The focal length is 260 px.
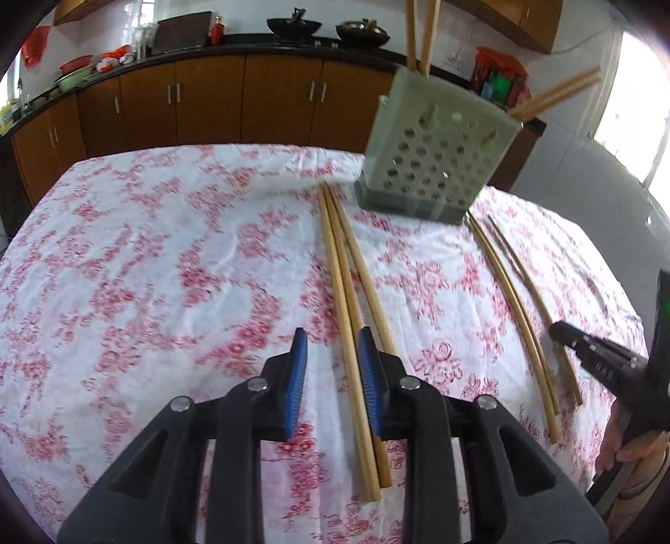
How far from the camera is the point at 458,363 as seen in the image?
0.156 metres

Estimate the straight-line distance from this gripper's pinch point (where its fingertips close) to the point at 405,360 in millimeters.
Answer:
55

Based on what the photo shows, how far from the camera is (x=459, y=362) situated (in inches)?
6.17

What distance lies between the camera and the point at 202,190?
224 millimetres

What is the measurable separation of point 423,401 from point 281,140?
56.21 inches

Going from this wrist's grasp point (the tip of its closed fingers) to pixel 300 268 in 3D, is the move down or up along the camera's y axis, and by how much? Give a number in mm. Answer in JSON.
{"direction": "up", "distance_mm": 38}

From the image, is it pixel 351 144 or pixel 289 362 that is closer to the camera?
pixel 289 362

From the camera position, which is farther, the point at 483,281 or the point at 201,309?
the point at 483,281

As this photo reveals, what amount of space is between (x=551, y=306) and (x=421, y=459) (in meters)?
0.289

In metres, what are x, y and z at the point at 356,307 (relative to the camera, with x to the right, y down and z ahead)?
(0.015, 0.023, 0.168)

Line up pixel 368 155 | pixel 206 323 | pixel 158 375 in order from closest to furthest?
1. pixel 158 375
2. pixel 206 323
3. pixel 368 155

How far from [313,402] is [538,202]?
1969mm

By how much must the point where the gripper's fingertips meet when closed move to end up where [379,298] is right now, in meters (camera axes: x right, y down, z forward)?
(0.033, -0.016, 0.051)

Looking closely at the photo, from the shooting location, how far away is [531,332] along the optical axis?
0.603 ft

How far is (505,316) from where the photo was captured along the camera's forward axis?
0.633 ft

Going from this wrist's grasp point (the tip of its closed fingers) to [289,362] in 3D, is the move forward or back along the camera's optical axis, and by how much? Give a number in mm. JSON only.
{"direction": "back", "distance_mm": 38}

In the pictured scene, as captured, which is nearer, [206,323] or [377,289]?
[206,323]

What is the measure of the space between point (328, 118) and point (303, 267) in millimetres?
1269

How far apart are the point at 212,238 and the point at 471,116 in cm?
23.9

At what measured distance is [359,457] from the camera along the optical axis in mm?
109

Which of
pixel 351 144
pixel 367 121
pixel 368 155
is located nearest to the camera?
pixel 368 155

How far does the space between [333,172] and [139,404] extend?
0.291 m

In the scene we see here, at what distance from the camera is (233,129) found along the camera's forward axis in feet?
3.730

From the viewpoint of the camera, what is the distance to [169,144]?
111.2cm

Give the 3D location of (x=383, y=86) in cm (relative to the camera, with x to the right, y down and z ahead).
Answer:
(25.5, -95.1, 104.5)

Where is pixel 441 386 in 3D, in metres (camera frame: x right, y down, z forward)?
(0.070, 0.073, 0.144)

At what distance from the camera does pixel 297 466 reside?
10.1cm
